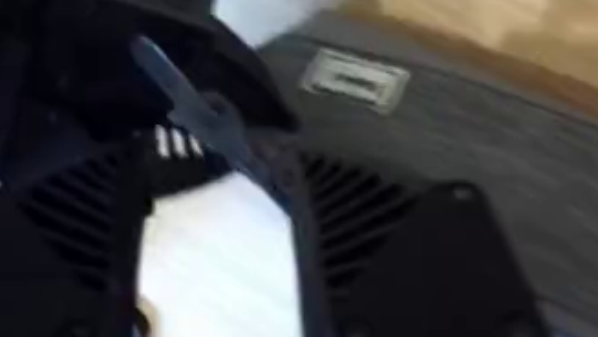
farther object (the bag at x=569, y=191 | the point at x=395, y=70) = point at x=395, y=70
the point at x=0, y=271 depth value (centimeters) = 12.4
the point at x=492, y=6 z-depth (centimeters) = 27.2
